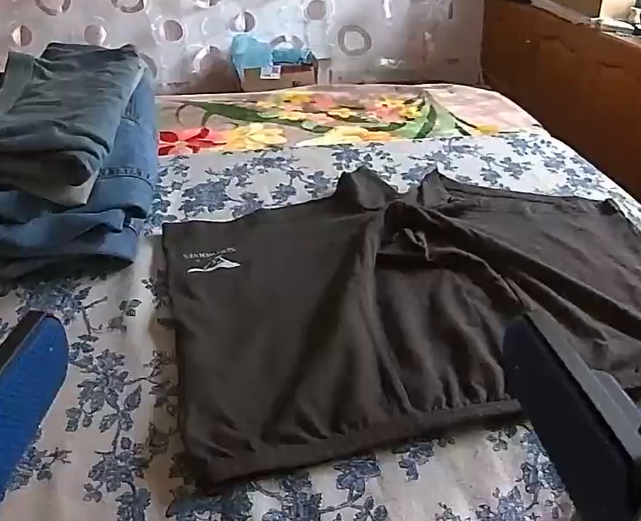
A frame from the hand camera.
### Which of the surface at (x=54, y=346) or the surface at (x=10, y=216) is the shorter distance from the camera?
Going with the surface at (x=54, y=346).

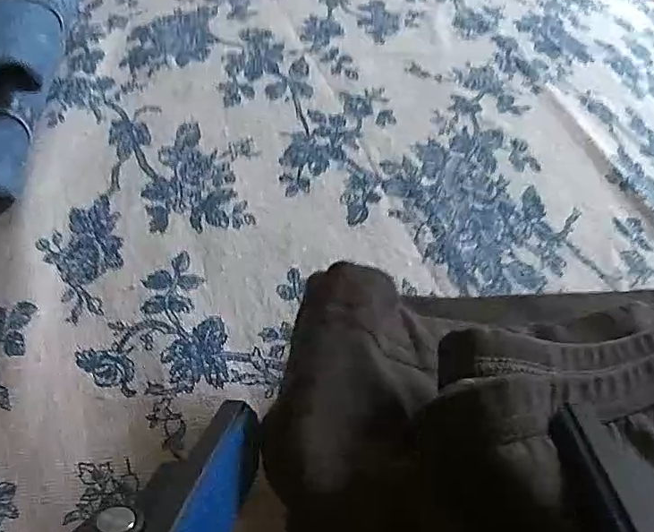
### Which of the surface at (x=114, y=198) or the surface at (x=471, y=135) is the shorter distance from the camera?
Going with the surface at (x=114, y=198).

